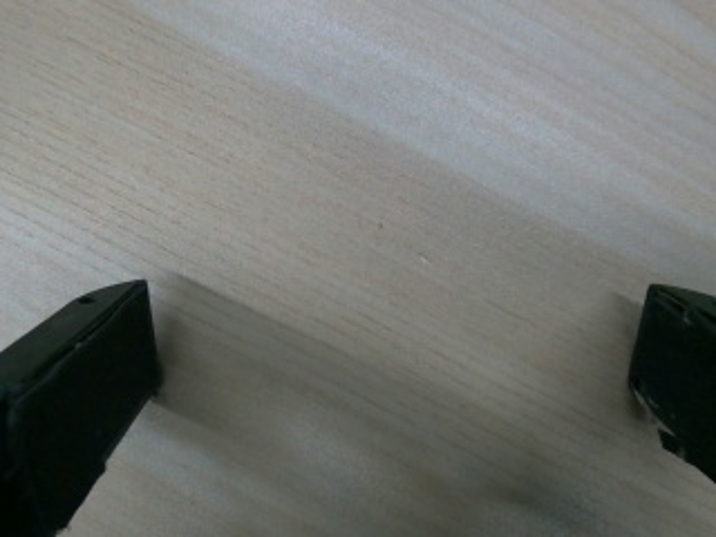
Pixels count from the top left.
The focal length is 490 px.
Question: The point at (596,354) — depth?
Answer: 98 millimetres

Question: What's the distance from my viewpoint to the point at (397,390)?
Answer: 97 millimetres

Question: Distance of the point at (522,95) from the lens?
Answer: 98 millimetres

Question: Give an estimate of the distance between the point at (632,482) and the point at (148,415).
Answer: 98 millimetres

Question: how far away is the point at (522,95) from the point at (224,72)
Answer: 60 millimetres

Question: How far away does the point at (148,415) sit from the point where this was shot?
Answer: 96 millimetres

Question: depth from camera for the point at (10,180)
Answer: 96 millimetres

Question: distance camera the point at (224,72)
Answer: 97 millimetres

